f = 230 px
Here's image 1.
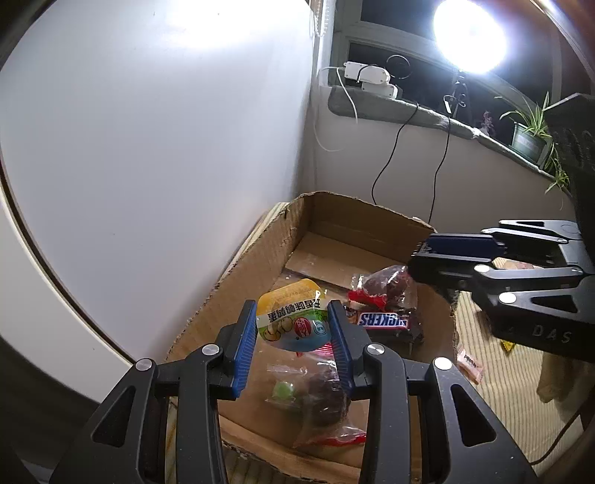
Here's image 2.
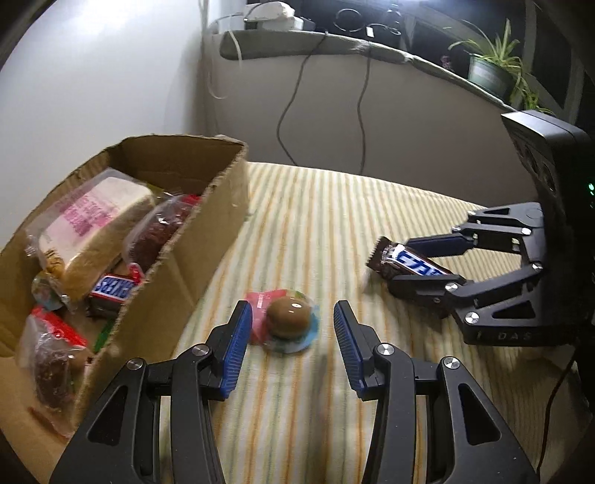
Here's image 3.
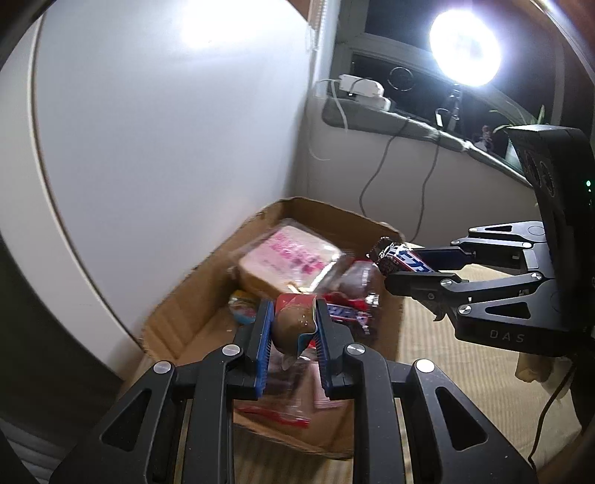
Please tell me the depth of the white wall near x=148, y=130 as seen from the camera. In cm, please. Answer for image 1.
10.3

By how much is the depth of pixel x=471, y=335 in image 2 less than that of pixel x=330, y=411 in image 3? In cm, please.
6.8

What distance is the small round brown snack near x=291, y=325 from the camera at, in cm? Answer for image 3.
10.1

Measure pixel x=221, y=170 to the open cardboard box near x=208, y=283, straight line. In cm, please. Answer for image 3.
14.7

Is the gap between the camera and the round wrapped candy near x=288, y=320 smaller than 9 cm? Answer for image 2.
No.

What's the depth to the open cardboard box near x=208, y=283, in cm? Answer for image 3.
19.8

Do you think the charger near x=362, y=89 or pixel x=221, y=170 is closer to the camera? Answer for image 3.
pixel x=221, y=170

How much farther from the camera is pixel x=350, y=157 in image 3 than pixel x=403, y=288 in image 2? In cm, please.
44.0

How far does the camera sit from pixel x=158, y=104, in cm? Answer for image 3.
13.0

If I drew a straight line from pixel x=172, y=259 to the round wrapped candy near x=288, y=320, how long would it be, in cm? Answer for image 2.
6.7

